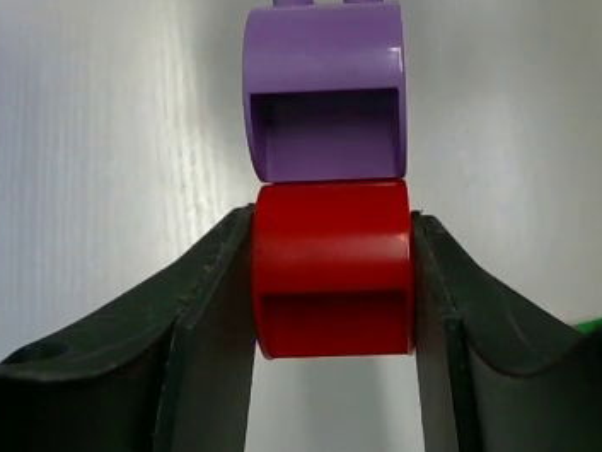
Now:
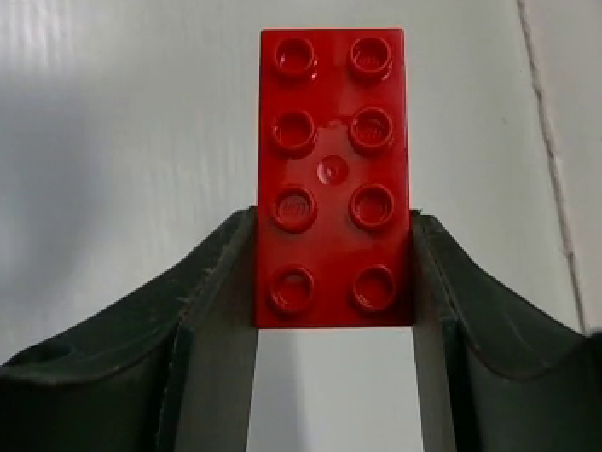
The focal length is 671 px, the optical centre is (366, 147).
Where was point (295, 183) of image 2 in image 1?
moved
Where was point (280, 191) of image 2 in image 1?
moved
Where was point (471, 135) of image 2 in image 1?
[581, 113]
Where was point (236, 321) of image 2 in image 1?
on the gripper
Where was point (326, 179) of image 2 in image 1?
moved
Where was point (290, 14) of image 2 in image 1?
hidden
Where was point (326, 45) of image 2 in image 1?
moved
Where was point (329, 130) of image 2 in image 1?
moved
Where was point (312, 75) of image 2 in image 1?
moved
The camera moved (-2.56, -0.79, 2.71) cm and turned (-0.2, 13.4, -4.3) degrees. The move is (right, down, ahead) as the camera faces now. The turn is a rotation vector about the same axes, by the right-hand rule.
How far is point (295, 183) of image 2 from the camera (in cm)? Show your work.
In image 1: it moved, so can't triangulate
Estimated depth ≈ 13.8 cm
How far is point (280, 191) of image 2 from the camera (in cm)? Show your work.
In image 1: it moved, so can't triangulate
Estimated depth ≈ 13.6 cm
